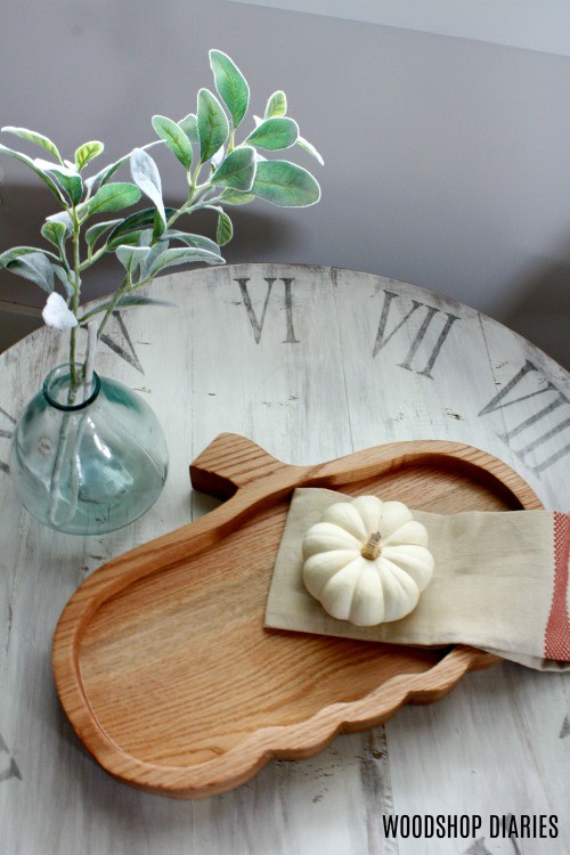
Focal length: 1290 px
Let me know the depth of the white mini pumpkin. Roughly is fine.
about 911 mm
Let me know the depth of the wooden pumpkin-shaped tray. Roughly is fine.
about 909 mm
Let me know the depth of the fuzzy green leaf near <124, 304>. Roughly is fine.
about 850 mm
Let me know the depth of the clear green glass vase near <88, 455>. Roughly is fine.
about 925 mm
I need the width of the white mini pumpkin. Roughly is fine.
about 88 mm
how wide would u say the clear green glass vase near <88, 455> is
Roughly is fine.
about 113 mm
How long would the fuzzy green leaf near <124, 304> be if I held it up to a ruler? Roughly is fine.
about 64 mm
